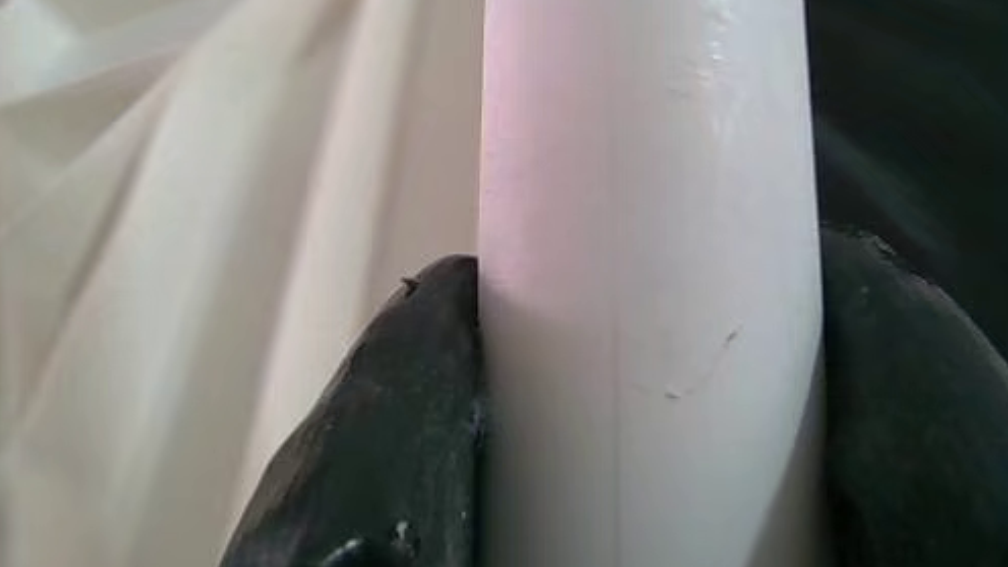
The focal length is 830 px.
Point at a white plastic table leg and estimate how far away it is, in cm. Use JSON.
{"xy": [651, 291], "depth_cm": 6.8}
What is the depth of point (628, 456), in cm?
6.6
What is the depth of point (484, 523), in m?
0.072
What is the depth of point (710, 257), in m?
0.068
